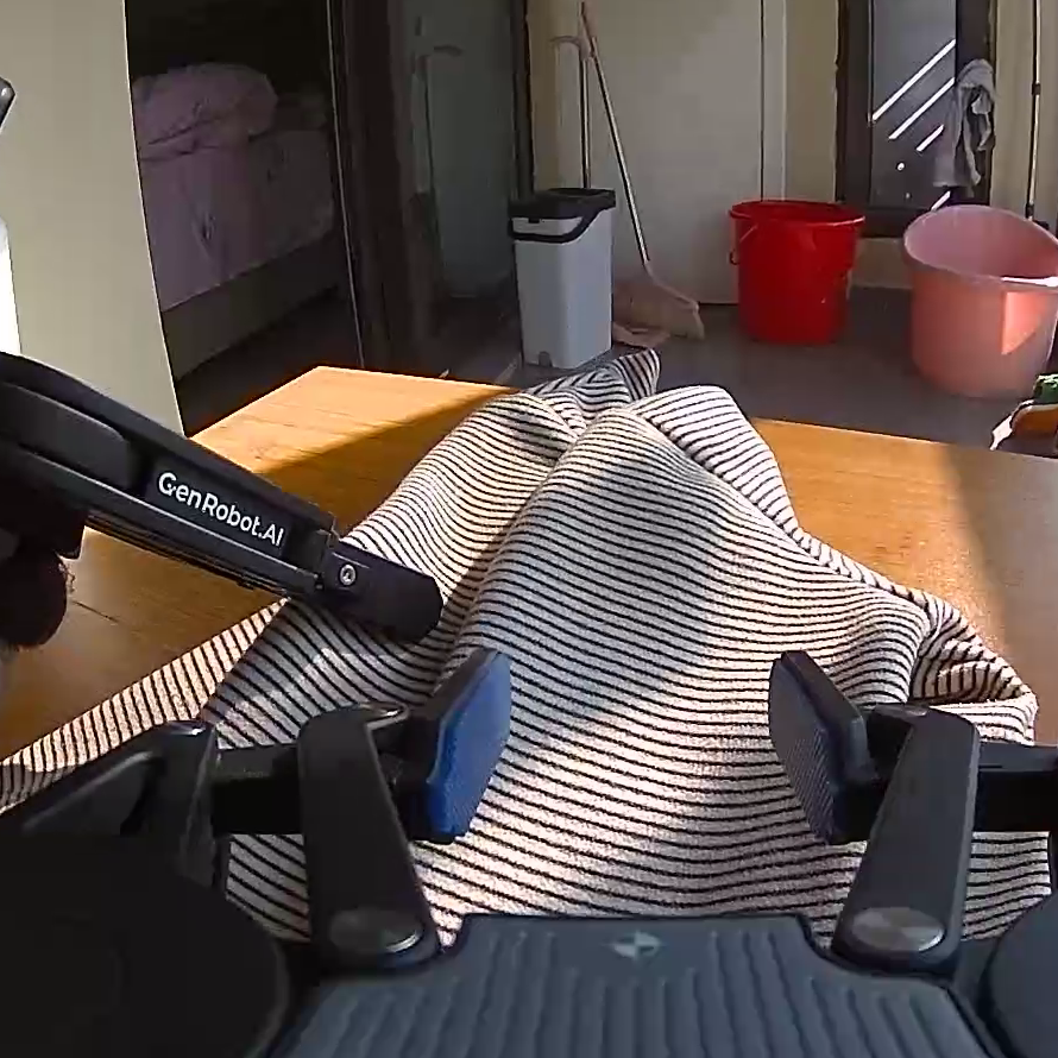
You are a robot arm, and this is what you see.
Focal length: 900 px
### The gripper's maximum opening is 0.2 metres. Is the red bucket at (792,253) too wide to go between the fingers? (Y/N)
Y

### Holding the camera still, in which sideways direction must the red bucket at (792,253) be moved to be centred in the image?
Left

